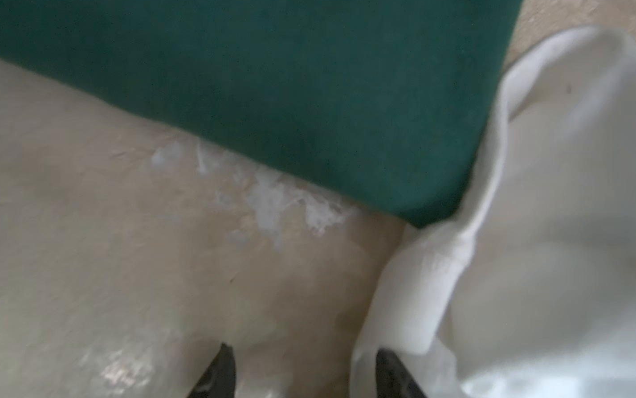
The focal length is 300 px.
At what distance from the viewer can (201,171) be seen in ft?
0.314

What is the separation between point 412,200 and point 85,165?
0.097 m

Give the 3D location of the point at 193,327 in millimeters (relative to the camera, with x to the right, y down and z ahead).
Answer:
(-41, 39, 97)

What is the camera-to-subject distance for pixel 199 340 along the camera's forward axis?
9.8 centimetres

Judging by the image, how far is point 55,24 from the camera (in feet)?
0.204

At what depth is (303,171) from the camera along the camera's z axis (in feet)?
0.270

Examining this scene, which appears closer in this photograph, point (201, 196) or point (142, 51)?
point (142, 51)

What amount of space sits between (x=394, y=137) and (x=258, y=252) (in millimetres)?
56

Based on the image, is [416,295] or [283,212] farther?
[283,212]

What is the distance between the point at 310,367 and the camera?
0.351 feet

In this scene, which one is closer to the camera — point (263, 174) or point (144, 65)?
point (144, 65)

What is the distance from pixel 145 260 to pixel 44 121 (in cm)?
4.9

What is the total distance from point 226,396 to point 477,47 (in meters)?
0.112

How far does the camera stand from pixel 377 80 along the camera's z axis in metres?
0.077

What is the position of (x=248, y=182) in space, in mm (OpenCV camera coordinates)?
(-24, -5, 99)

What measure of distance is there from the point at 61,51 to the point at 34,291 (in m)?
0.066

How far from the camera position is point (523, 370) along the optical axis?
0.077m

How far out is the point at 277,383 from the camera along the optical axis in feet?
0.343

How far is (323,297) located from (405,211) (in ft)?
0.141

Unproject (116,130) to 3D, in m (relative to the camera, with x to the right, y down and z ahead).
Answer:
(-0.063, -0.020, 0.089)

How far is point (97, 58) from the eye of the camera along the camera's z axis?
6.6 centimetres
